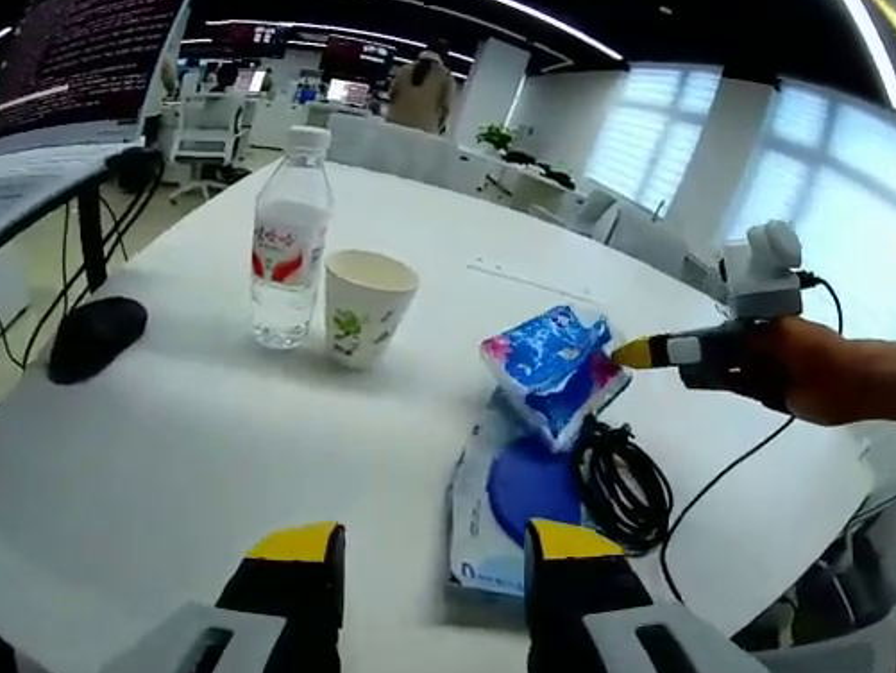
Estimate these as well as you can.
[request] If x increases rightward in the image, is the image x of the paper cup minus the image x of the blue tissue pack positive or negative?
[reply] Negative.
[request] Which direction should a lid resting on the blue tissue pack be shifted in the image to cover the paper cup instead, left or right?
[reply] Left.
